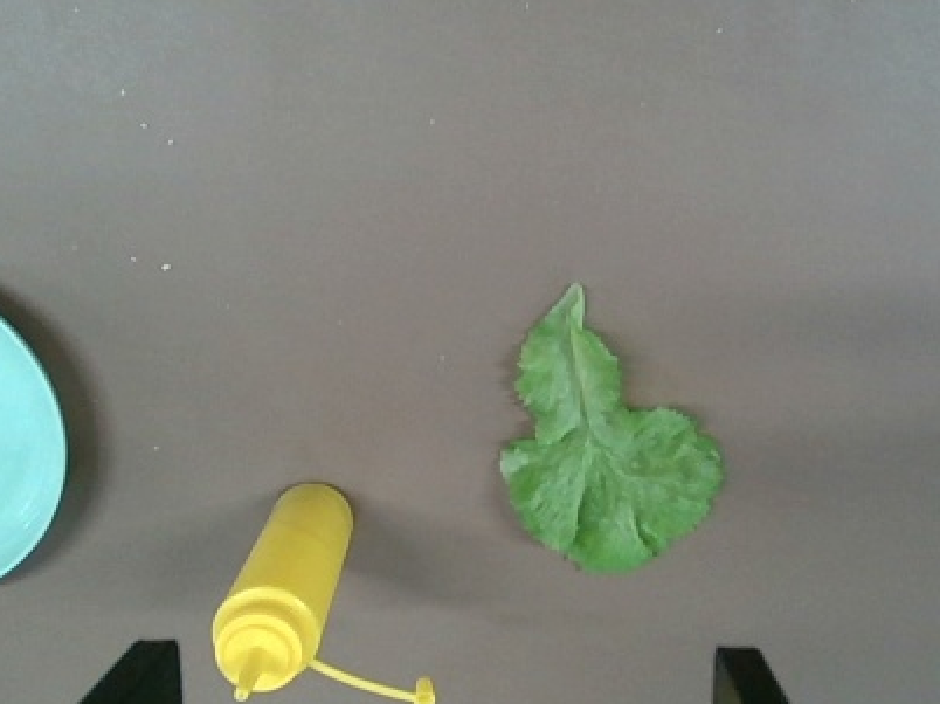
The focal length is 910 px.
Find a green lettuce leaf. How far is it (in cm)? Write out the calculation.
Position in the image: (611, 480)
Endpoints: (519, 367), (669, 543)
Span in pixels = √((669 − 519)² + (543 − 367)²) = 231 px
Real span ≈ 14.0 cm
Distance = focal length × real span / span in pixels = 910 × 14.0 / 231 = 55.2 cm
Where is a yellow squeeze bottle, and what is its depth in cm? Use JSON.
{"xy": [272, 613], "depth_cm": 38.2}
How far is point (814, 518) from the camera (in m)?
0.548
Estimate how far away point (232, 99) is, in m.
0.484
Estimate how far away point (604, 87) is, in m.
0.488
